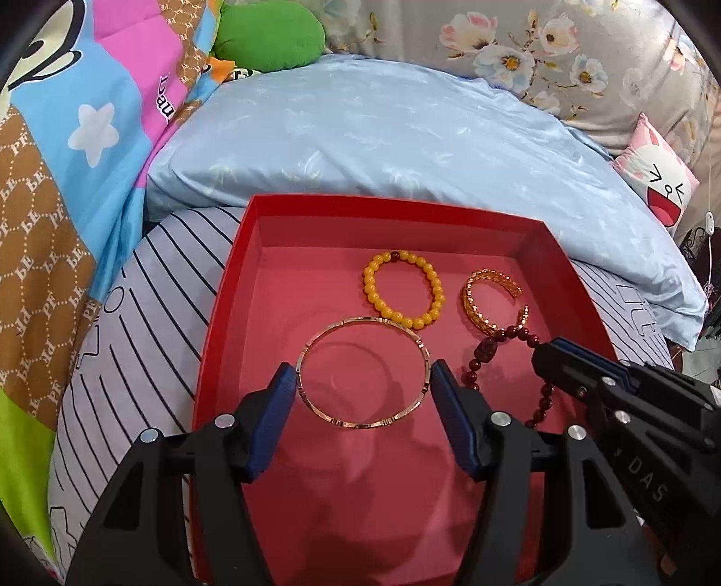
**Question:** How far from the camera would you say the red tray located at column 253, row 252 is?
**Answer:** 17.6 centimetres

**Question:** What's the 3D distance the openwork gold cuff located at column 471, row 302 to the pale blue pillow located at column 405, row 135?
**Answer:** 22.6 centimetres

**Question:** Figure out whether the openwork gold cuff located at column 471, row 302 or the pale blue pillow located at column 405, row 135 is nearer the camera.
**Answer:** the openwork gold cuff

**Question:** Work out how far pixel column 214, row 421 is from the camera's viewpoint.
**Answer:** 7.2 centimetres

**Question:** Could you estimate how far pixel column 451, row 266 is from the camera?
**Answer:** 21.4 centimetres

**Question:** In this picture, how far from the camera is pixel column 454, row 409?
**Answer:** 8.4 centimetres

